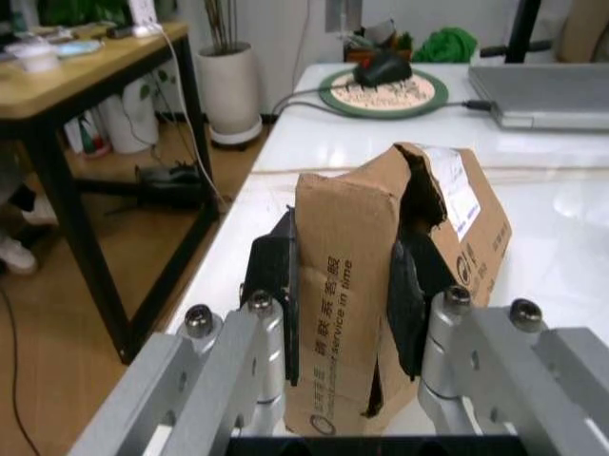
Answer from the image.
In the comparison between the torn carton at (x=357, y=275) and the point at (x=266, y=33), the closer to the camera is the torn carton at (x=357, y=275).
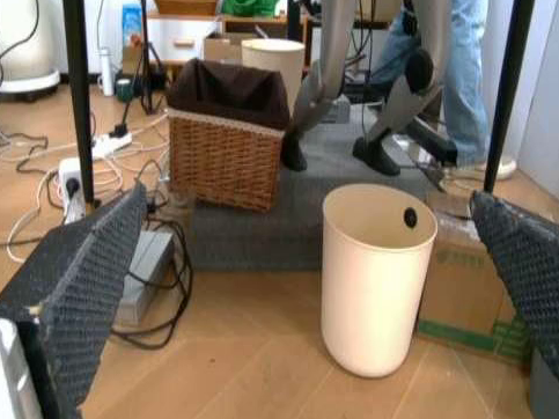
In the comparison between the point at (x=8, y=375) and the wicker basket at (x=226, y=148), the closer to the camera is the point at (x=8, y=375).
